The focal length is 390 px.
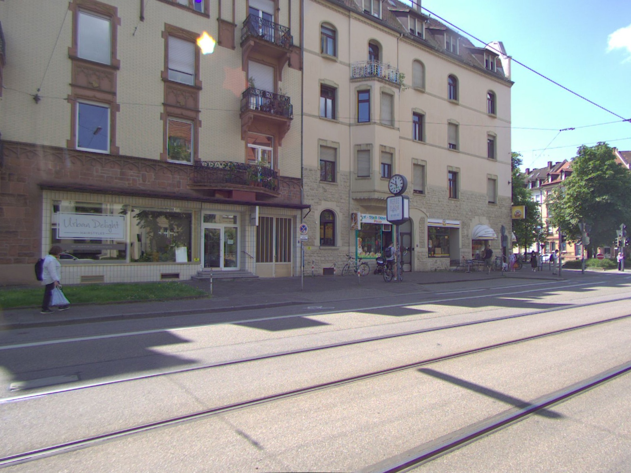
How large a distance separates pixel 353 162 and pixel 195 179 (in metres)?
9.44

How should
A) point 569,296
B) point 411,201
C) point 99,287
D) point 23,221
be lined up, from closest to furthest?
point 99,287
point 569,296
point 23,221
point 411,201

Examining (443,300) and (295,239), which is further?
(295,239)

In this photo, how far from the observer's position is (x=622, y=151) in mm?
77052

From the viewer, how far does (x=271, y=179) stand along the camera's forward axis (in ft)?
65.8

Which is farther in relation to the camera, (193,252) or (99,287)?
(193,252)

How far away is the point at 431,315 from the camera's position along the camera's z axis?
29.9 ft

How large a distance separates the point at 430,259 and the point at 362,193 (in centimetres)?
793

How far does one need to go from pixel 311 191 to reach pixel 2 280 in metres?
14.0

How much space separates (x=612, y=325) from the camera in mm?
7780

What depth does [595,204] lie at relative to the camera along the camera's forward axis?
4297 cm

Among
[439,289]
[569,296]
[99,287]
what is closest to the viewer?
[99,287]

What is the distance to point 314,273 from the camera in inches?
835

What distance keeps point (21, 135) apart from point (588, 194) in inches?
1939

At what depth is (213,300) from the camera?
11.6 m

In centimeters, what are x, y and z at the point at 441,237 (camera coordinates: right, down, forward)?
(1141, 10, 3548)

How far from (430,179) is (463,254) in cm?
621

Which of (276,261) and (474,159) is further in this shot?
(474,159)

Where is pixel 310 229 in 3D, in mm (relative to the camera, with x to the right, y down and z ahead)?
(-279, -338, 21369)

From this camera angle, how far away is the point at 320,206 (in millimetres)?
21819

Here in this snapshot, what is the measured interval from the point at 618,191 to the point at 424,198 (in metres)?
30.0

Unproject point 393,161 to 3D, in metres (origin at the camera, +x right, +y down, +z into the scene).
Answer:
(4.70, -4.36, 23.63)

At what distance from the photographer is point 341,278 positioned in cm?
1851
